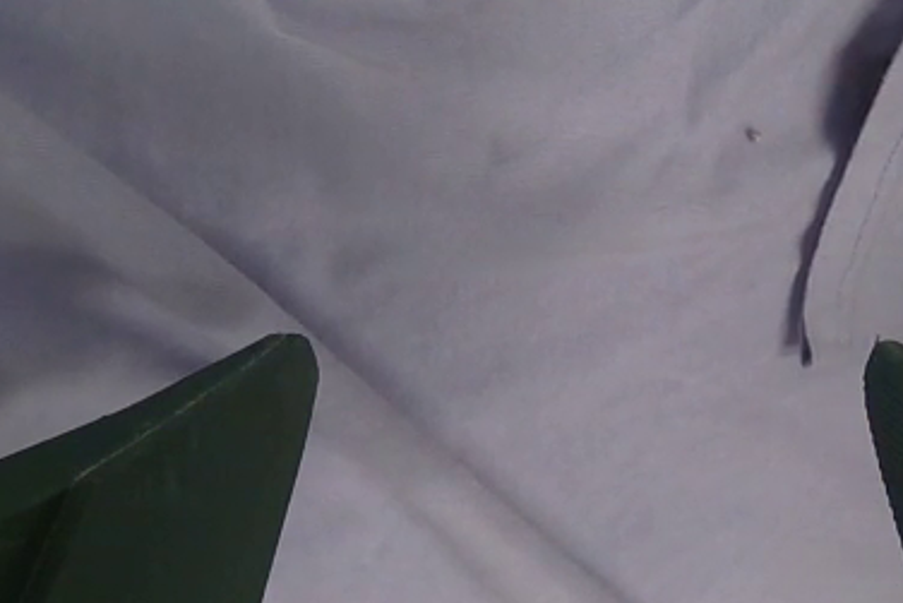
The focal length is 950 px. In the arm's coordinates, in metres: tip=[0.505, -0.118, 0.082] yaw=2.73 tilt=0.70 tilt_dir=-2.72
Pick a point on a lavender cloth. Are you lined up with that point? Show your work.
Lavender cloth: pixel (558, 200)
Going straight down, the gripper lands at: (444, 239)
Offset right in the picture ≈ 0.026 m
Offset up in the picture ≈ 0.005 m
Picture right, in the arm's axes = (cos(yaw), sin(yaw)) = (cos(2.73), sin(2.73)) = (-0.916, 0.400)
Picture up, in the arm's axes = (-sin(yaw), cos(yaw)) = (-0.400, -0.916)
Move = offset right × picture right + offset up × picture up = 0.026 × (-0.916, 0.400) + 0.005 × (-0.400, -0.916) = (-0.026, 0.006) m
New position = tip + move = (0.505, -0.118) + (-0.026, 0.006) = (0.479, -0.112) m
Length of the move = √((-0.026)² + 0.006²) = 0.027 m
Lined up (within 0.02 m)? 0.027 ≥ 0.02, so no
